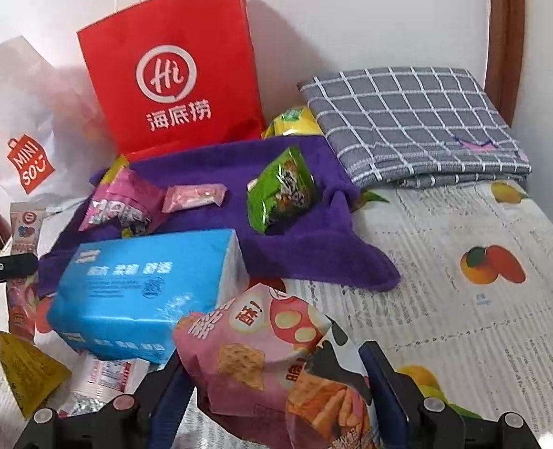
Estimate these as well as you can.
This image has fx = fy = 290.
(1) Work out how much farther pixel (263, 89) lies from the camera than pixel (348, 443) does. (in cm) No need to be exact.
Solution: Pixel (263, 89) sits deeper in the scene than pixel (348, 443), by 41 centimeters.
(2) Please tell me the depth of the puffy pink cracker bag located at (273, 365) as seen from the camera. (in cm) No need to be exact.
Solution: The camera sees the puffy pink cracker bag located at (273, 365) at a depth of 8 centimeters.
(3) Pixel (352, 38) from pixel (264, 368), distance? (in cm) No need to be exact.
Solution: The distance from pixel (352, 38) to pixel (264, 368) is 51 centimeters.
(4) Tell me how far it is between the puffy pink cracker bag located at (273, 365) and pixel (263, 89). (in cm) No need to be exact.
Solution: Pixel (263, 89) lies at a distance from the puffy pink cracker bag located at (273, 365) of about 48 centimeters.
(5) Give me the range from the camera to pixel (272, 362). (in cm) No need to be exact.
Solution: The distance between the lens and pixel (272, 362) is 8 centimeters.
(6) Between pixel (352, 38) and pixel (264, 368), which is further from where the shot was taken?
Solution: As for pixel (264, 368) and pixel (352, 38), the farther away is pixel (352, 38).
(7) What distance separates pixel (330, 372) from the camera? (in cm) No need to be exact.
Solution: The range from the camera to pixel (330, 372) is 8 centimeters.
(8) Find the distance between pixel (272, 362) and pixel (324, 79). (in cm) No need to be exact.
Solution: distance from pixel (272, 362) to pixel (324, 79) is roughly 44 centimeters
